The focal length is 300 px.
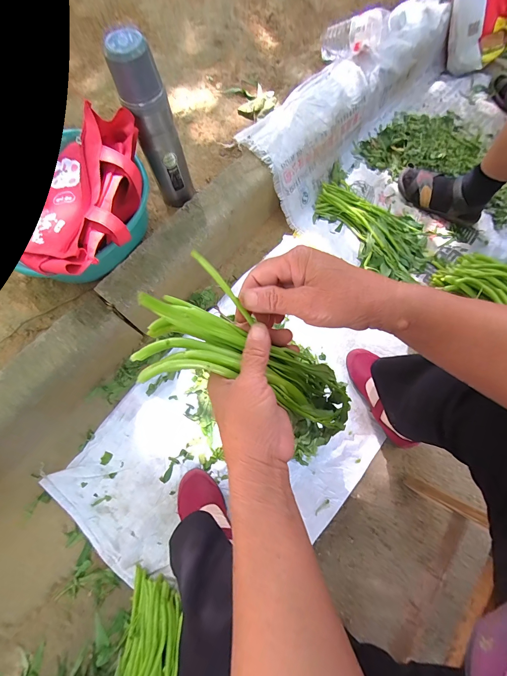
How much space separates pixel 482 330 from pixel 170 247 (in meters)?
0.556

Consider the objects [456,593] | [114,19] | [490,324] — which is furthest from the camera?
[114,19]

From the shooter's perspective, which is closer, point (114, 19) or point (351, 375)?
point (351, 375)

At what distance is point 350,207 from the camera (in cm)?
78.5

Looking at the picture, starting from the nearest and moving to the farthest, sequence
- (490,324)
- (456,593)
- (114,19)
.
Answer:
(490,324) < (456,593) < (114,19)

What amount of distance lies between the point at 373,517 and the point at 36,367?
738 millimetres

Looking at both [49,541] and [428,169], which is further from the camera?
[428,169]

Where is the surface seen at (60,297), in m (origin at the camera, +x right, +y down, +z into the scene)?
(-0.400, -0.083, 0.615)

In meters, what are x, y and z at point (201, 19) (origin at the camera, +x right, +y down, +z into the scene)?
(-0.145, -0.886, 0.824)

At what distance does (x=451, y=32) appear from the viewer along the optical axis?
90.5 cm

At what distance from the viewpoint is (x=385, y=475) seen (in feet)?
2.142

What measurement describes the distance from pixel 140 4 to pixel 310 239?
0.813 metres

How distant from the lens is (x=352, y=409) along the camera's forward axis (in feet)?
2.215

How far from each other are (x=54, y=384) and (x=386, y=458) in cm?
70.7

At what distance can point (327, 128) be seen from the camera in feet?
2.380

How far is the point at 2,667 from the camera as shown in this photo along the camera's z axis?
0.545 meters

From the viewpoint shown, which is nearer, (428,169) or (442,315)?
(442,315)

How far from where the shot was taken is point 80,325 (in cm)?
56.2

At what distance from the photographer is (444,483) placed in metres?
0.646

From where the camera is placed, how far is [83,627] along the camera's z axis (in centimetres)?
56.1

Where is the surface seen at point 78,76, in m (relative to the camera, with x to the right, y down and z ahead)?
(-0.450, -0.674, 0.763)

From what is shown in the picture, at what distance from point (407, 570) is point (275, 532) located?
1.994ft

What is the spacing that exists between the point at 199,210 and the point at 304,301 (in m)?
0.499
